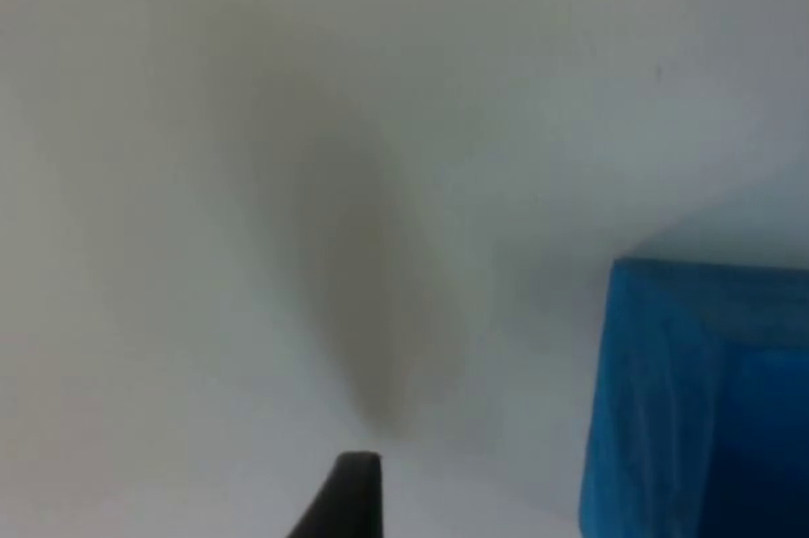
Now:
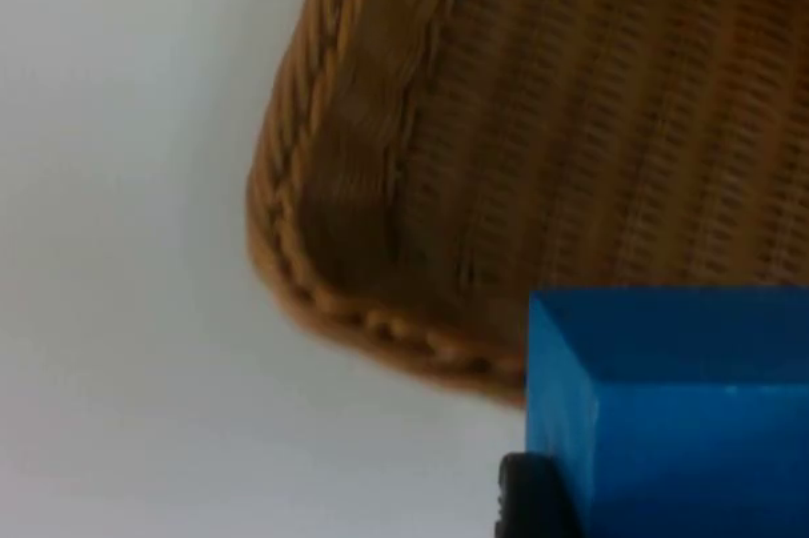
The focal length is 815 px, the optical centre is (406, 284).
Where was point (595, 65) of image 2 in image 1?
out of view
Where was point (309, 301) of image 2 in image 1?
out of view
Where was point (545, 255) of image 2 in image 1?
out of view
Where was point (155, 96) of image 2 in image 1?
out of view
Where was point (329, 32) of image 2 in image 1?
out of view
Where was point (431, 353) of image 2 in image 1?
out of view
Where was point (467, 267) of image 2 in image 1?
out of view
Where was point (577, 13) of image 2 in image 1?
out of view
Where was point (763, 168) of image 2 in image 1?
out of view
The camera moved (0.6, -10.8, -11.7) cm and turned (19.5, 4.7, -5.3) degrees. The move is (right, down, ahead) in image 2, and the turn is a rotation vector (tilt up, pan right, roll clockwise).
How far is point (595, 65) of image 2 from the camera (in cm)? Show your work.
In image 1: out of view, so can't triangulate
Depth ≈ 27.2 cm
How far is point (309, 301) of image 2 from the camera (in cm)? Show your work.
In image 1: out of view, so can't triangulate
Depth ≈ 20.1 cm
